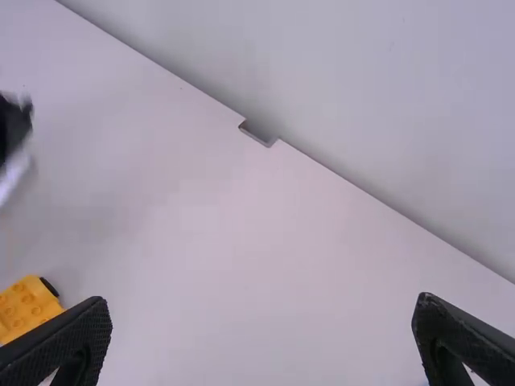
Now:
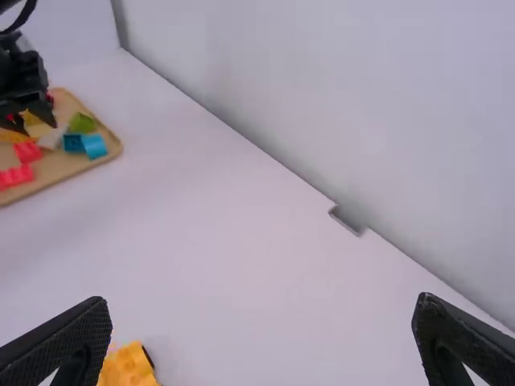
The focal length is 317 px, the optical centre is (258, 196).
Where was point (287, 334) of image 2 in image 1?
[200, 245]
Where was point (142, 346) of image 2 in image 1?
[41, 278]
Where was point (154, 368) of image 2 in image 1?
[58, 297]
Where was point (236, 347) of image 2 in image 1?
[149, 264]
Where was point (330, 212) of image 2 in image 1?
[239, 126]
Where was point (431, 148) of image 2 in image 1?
[326, 44]
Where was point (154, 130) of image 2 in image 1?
[29, 51]
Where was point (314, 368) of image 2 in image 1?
[228, 271]
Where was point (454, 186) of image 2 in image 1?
[349, 83]
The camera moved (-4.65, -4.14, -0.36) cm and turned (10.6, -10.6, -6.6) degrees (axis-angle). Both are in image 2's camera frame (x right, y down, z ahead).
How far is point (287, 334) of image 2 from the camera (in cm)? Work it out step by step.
Match in image 1: (200, 245)
Lens distortion: small
Corrected for the turn = (200, 245) rotated by (-10.6, 10.6, 6.6) degrees = (249, 302)
Shift in x = 249 - 287 = -38 px
Pixels from centre = 249 - 258 = -9 px
Depth = (focal length * move right - pixels from centre * move ahead) / shift = (317 * (-4.65) - (-9) * (-0.36)) / (-38) = (-1474.05 - 3.24) / (-38) = -1477.29 / (-38) = 38.9 cm
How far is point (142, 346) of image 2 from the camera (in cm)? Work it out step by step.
Match in image 1: (41, 278)
Lens distortion: small
Corrected for the turn = (41, 278) rotated by (-10.6, 10.6, 6.6) degrees = (98, 310)
Shift in x = 98 - 142 = -44 px
Pixels from centre = 98 - 258 = -160 px
Depth = (focal length * move right - pixels from centre * move ahead) / shift = (317 * (-4.65) - (-160) * (-0.36)) / (-44) = (-1474.05 - 57.6) / (-44) = -1531.65 / (-44) = 34.8 cm
